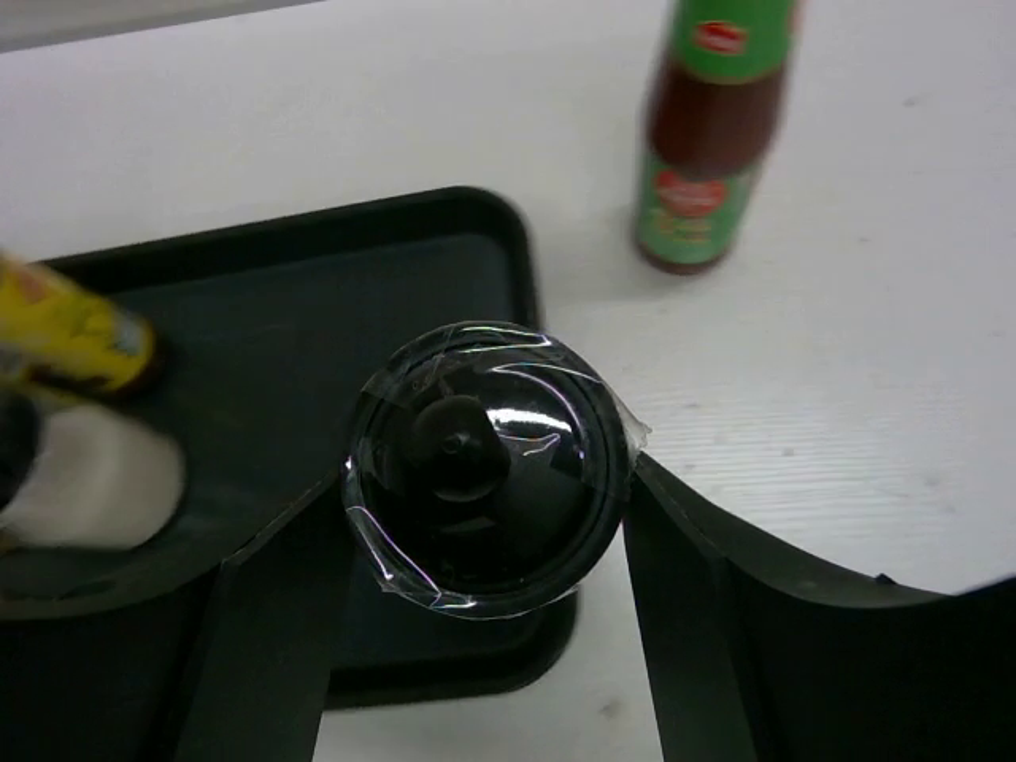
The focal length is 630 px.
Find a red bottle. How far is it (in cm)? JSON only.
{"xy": [718, 94], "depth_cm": 20.4}
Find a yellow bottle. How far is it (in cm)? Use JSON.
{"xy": [65, 337], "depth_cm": 27.9}
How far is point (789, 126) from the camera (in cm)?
33.7
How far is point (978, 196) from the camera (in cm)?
31.1
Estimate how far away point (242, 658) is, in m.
0.083
